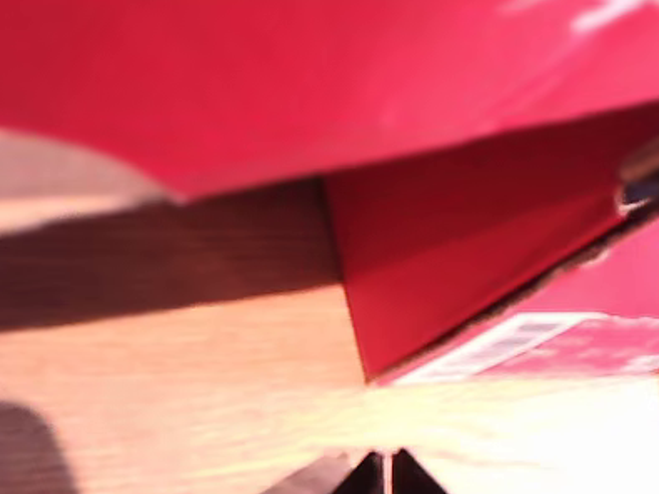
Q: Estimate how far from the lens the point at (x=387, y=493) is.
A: approx. 0.123 m
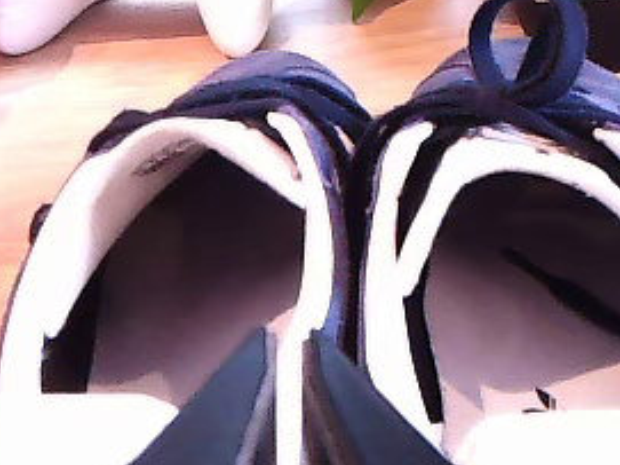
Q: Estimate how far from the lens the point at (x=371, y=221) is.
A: approx. 0.237 m
